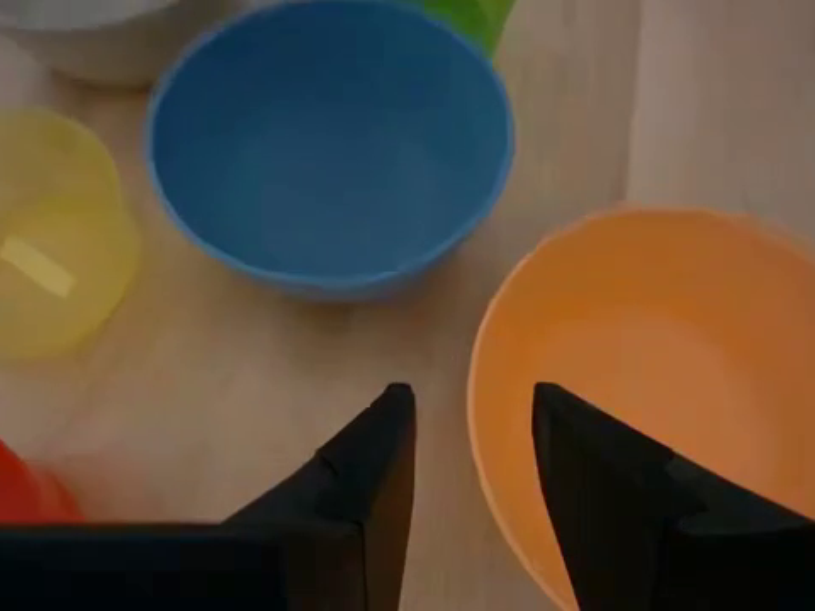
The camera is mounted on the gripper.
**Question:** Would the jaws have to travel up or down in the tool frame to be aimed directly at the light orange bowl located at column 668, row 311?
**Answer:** down

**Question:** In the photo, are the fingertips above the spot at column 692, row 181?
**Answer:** no

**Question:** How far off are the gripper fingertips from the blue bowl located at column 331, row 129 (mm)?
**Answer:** 218mm

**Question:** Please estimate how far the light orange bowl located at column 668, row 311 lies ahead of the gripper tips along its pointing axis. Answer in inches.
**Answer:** 6.1in

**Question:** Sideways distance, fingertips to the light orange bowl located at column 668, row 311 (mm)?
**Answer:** right 105mm

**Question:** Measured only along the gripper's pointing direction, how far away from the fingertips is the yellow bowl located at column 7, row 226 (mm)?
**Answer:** 180mm

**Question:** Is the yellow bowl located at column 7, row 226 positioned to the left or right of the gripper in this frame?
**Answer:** left

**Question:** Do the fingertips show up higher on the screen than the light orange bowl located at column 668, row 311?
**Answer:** no

